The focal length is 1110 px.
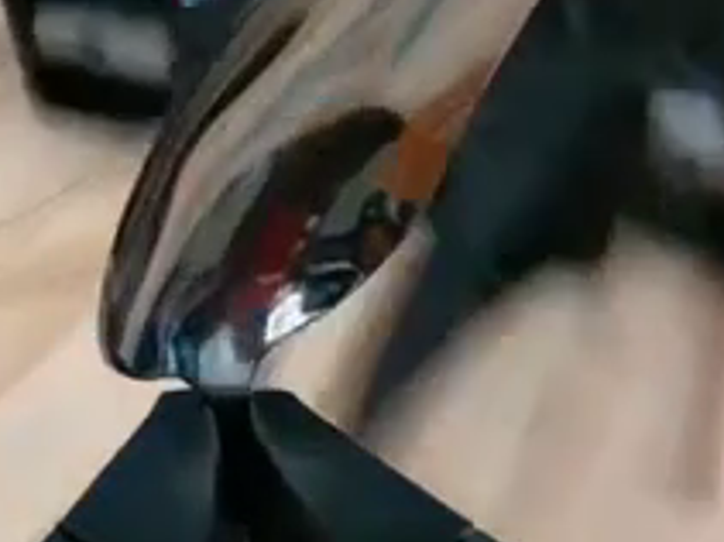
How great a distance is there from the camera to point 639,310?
2.054 feet

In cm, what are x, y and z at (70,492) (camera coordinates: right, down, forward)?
(-10.1, 7.7, 37.4)

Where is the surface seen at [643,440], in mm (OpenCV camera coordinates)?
(122, 77, 541)

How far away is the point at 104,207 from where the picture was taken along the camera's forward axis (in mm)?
501

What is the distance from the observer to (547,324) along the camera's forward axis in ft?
1.903

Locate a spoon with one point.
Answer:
(341,104)

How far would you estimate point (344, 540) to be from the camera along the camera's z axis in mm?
75

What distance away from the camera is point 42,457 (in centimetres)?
38.0

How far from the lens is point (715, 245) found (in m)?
0.720

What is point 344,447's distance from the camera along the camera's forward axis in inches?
3.63

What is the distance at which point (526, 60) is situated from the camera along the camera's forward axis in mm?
207

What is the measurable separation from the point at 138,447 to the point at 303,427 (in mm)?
15

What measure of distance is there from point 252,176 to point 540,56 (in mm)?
107

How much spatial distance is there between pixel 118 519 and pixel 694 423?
0.524 metres
